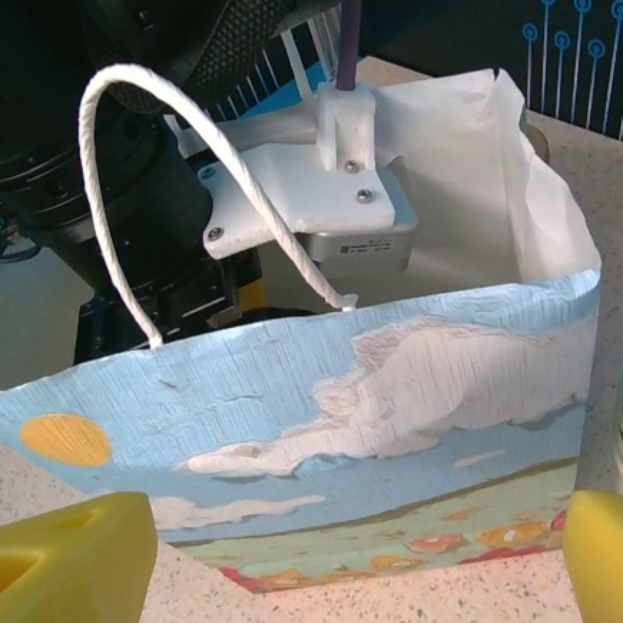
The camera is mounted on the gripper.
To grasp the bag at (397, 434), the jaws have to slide right.
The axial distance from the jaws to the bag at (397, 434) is 93 millimetres.
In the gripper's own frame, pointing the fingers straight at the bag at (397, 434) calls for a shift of 15 millimetres right and 57 millimetres down.
